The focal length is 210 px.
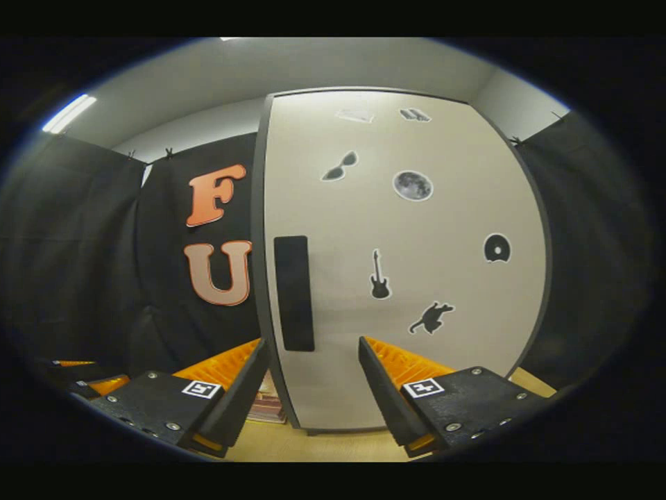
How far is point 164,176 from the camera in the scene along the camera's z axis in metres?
0.623

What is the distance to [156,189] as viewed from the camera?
61.5 cm

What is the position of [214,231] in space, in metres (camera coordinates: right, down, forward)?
(-0.370, -0.074, 0.587)

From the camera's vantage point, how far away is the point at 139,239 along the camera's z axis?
0.590 metres

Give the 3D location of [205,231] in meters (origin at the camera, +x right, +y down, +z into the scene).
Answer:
(-0.411, -0.077, 0.588)

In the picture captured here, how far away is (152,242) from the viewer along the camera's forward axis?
1.988 ft

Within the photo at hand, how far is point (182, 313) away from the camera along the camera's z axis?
21.20 inches

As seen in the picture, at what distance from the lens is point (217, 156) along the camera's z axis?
59.7 cm

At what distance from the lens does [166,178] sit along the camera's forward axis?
0.623 metres

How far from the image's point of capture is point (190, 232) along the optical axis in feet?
1.936

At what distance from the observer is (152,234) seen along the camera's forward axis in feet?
1.995
